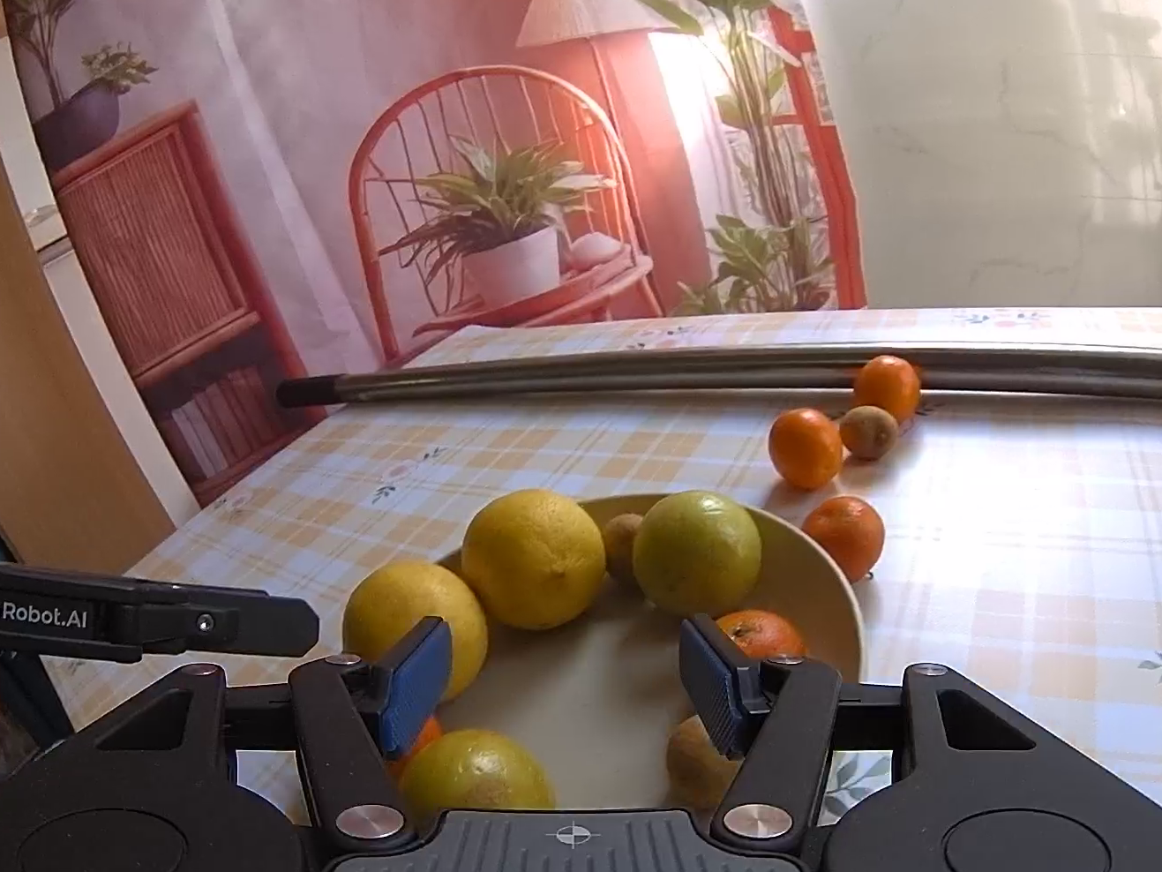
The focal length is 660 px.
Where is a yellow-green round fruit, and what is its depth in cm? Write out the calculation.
Pixel: (534, 552)
Edges: (497, 499), (573, 618)
Size in the image = √((573 − 497)² + (618 − 499)²) = 141 px
Real size ≈ 5.4 cm
Depth = focal length × real size ÷ size in the image = 660 × 5.4 ÷ 141 = 25.3 cm
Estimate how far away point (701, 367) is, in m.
0.403
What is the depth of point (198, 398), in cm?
71.8
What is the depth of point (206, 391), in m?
0.721
